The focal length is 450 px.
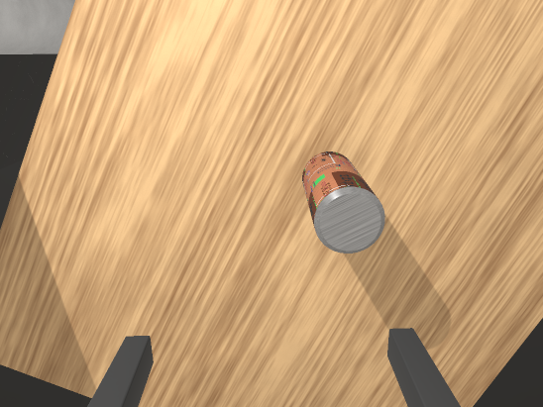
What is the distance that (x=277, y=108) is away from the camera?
44.0cm

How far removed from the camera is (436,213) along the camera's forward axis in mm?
475

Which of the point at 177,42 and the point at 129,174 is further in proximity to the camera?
the point at 129,174

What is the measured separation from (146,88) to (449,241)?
347 millimetres

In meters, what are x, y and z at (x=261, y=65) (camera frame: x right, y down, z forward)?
(-0.010, -0.129, 0.428)

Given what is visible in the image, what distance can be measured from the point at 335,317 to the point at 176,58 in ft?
1.05

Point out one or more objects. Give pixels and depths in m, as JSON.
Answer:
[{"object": "can", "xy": [342, 204], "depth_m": 0.330}]

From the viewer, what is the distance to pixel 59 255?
19.19 inches

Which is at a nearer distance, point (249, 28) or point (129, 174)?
point (249, 28)

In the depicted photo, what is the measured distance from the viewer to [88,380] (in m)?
0.54

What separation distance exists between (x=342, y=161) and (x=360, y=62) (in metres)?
0.10

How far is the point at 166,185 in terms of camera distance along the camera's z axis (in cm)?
46.4

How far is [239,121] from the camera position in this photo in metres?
0.44

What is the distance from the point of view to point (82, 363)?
1.742ft

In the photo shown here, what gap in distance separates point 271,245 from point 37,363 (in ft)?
1.02

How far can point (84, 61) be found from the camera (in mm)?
426

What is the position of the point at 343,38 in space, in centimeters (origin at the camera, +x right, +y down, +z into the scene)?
(6.6, -15.3, 42.0)
